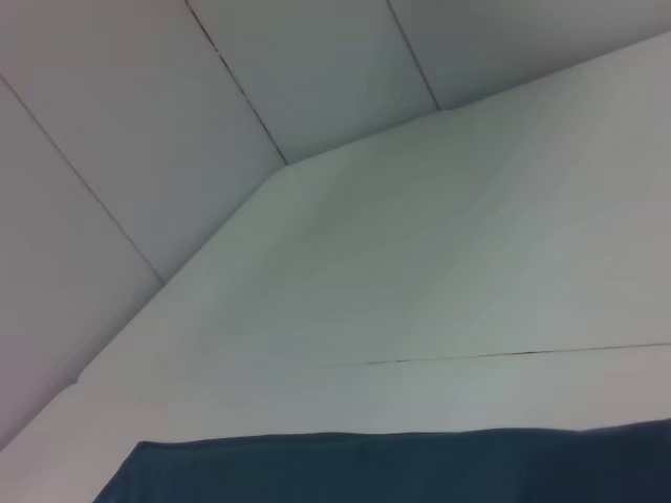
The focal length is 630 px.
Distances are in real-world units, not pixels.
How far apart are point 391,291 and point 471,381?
0.186m

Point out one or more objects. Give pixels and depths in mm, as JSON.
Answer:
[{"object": "blue shirt", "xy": [398, 465], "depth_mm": 435}]

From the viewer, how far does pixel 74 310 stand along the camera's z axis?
97.0 cm

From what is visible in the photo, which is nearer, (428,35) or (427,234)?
(427,234)

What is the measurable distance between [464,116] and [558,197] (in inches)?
14.77

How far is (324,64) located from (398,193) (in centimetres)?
36.3

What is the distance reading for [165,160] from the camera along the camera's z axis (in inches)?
43.41

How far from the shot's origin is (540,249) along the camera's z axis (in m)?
0.562

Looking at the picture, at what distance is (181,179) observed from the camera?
3.693 ft

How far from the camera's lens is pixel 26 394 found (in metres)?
0.909

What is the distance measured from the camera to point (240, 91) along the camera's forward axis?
1220 millimetres

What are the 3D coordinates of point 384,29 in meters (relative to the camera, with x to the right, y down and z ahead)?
(0.067, -0.352, 1.003)

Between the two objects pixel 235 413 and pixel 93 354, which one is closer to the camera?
pixel 235 413

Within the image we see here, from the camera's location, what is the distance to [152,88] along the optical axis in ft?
3.588

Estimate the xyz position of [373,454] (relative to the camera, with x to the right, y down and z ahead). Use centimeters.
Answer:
(2.3, 14.4, 45.8)

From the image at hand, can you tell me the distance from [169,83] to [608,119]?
73.9 centimetres

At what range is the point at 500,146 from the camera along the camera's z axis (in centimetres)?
79.6

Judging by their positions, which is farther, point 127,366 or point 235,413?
point 127,366
